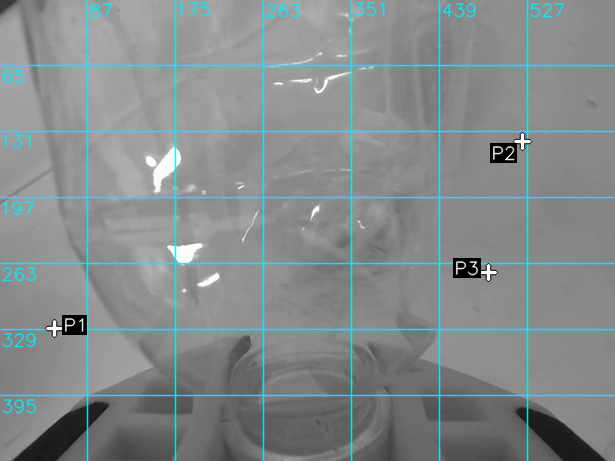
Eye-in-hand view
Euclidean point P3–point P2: 89mm
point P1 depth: 336mm
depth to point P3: 214mm
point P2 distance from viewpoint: 236mm
